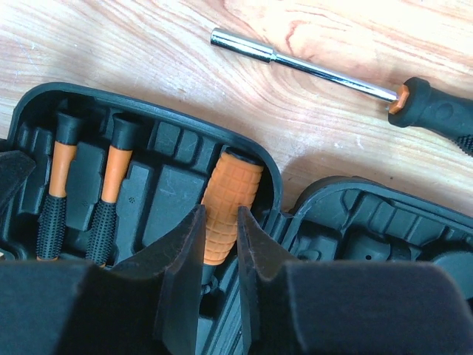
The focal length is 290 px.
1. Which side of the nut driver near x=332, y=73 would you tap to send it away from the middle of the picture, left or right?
left
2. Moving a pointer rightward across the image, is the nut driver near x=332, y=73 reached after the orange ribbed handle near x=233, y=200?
yes
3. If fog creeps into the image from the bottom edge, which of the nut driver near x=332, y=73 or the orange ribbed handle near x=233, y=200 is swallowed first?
the orange ribbed handle
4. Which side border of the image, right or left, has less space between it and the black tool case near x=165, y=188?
left
